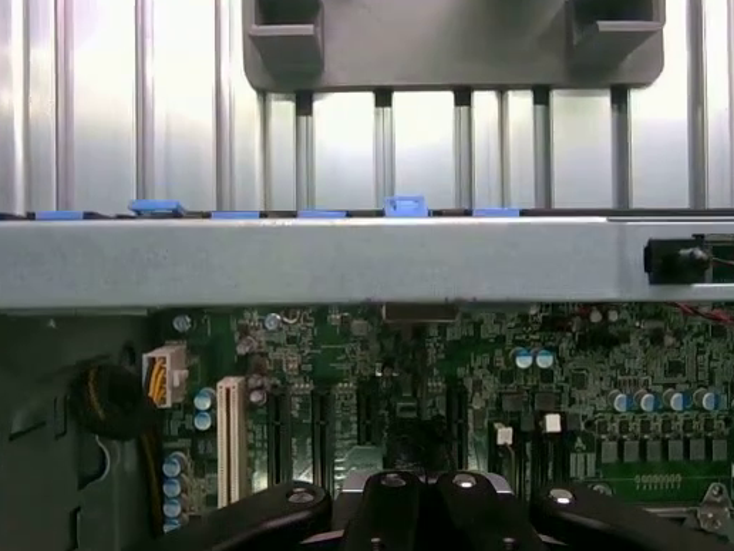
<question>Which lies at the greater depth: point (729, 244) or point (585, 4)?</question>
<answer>I'd go with point (585, 4).</answer>
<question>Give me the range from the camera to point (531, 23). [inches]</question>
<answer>That's 10.6 inches.</answer>
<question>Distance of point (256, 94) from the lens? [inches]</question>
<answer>It's 11.0 inches away.</answer>
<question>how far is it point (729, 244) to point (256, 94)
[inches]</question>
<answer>That's roughly 9.0 inches.</answer>
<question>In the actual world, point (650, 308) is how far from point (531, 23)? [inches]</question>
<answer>5.9 inches or so.</answer>
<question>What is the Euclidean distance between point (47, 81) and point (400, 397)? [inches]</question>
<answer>Somewhere around 9.1 inches.</answer>
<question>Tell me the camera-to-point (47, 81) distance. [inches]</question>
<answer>Point (47, 81) sits about 11.0 inches away.</answer>
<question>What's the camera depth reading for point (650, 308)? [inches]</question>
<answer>10.0 inches, roughly.</answer>
